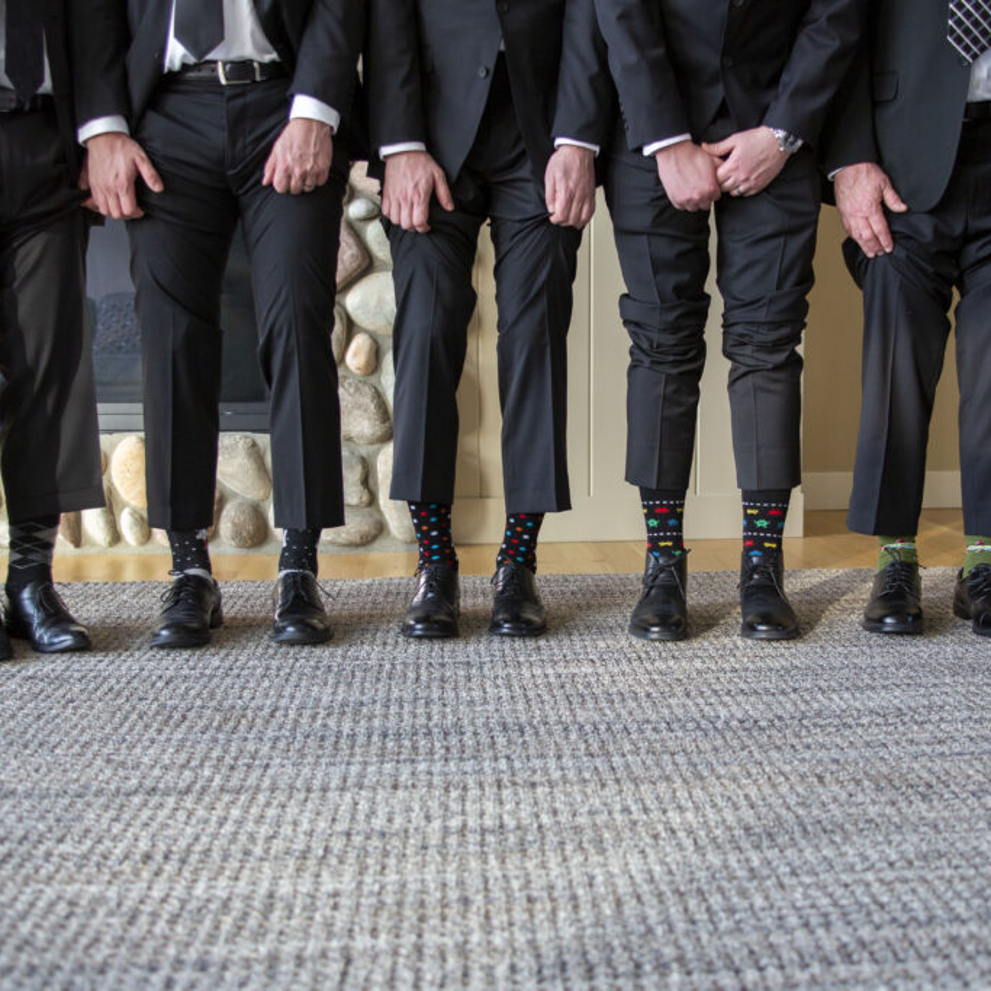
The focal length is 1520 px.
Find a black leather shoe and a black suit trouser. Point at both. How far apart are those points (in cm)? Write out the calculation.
Black leather shoe: pixel (662, 601), depth ≈ 286.0 cm
Black suit trouser: pixel (190, 288), depth ≈ 278.5 cm
Offset in the image plane ≈ 104.3 cm
Depth offset = 286.0 - 278.5 = 7.5 cm
Straight-line distance = √(offset in the image plane² + depth offset²) = √(104.3² + 7.5²) = 104.6 cm
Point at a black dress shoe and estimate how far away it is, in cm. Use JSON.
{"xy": [766, 599], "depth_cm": 285.7}
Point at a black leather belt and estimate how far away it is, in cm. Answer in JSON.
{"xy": [232, 71], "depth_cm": 273.7}
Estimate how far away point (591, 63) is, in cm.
279.8
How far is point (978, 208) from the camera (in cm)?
283.7
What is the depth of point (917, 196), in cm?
282.3
